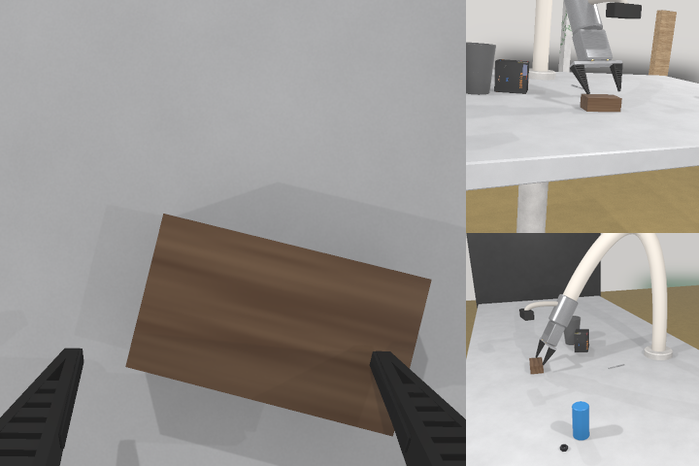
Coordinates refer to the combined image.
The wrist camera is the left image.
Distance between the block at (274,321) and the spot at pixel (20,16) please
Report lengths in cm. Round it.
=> My estimate is 11 centimeters.
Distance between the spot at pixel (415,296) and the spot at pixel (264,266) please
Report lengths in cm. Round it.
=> My estimate is 4 centimeters.
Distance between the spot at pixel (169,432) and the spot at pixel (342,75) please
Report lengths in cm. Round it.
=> My estimate is 11 centimeters.
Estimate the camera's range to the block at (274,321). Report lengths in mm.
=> Around 134 millimeters.
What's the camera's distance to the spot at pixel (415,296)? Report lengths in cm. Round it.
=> I'd estimate 14 centimeters.
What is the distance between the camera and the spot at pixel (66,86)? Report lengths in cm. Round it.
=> The spot at pixel (66,86) sits about 16 centimeters away.
